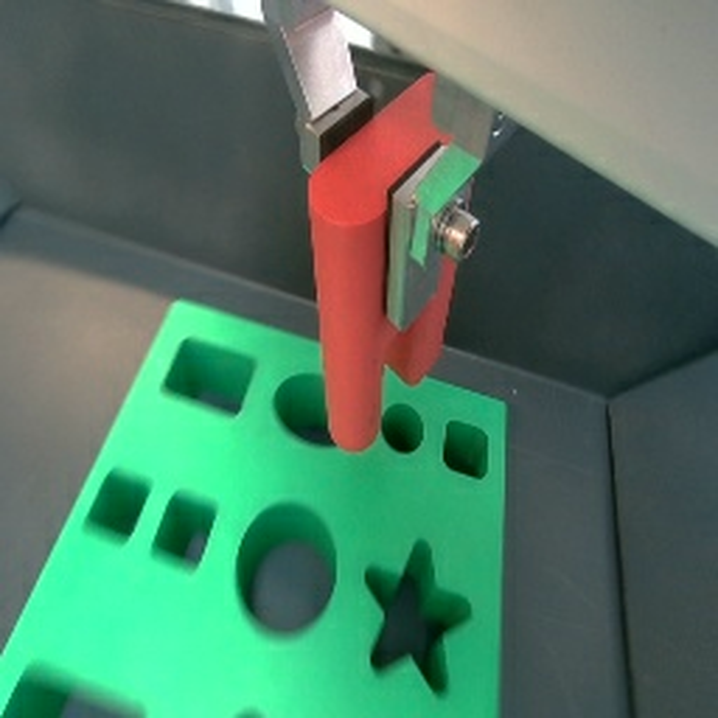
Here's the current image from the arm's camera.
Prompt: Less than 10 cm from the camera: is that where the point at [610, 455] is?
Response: No.

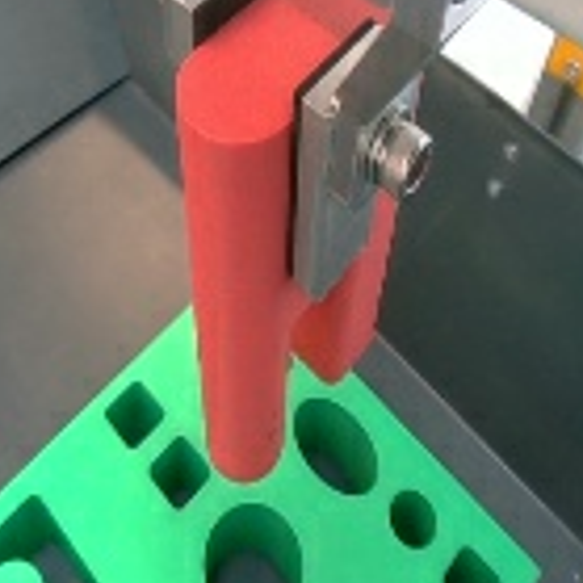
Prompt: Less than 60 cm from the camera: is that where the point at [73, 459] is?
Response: Yes.

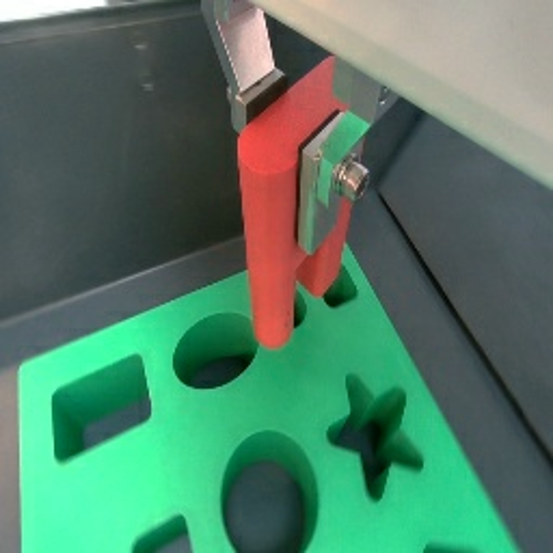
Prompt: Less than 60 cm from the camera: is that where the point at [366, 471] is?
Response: Yes.

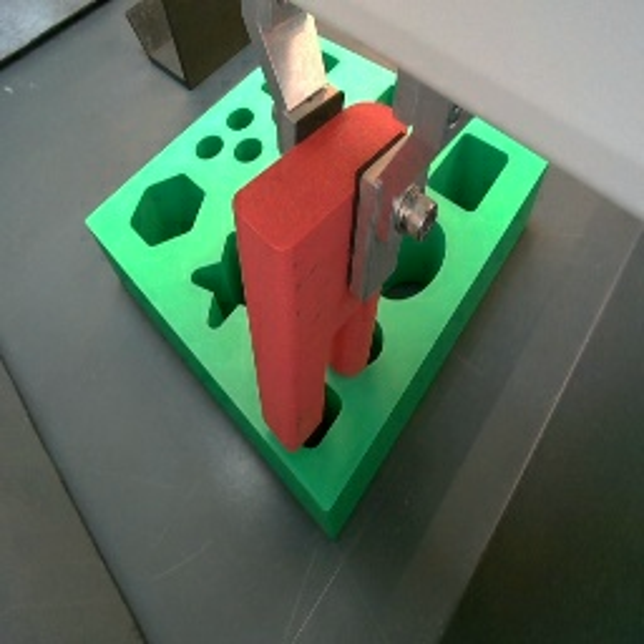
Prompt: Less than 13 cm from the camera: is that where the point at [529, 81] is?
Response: Yes.

